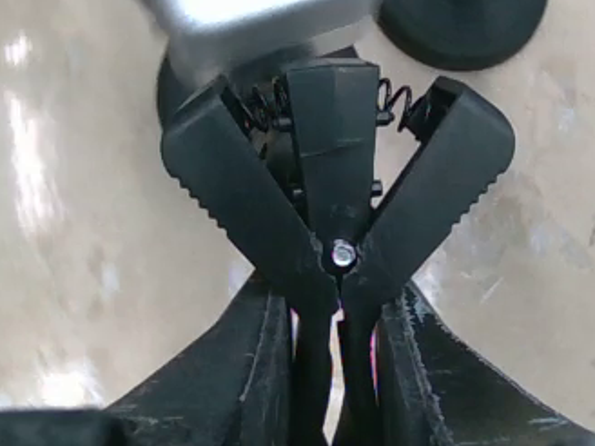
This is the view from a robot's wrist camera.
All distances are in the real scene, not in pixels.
How distant is pixel x=546, y=120 from pixel x=71, y=109?
Answer:
27.4 cm
Tell me the distance from the viewpoint to pixel x=265, y=439.
Answer:
8.8 cm
Are the camera and pixel x=546, y=120 separated by more than 70 cm?
Answer:
nope
Could you estimate how far pixel x=385, y=361 is from the camera?
Answer:
11.3 cm
Kindly provide the distance between pixel x=276, y=51 and pixel x=118, y=95.
Answer:
31.1 cm
Which is closer to where the photo was taken from, pixel x=276, y=51 or pixel x=71, y=109?
Answer:
pixel x=276, y=51
What's farther from the viewpoint: pixel x=283, y=165 or pixel x=118, y=95?
Answer:
pixel x=118, y=95
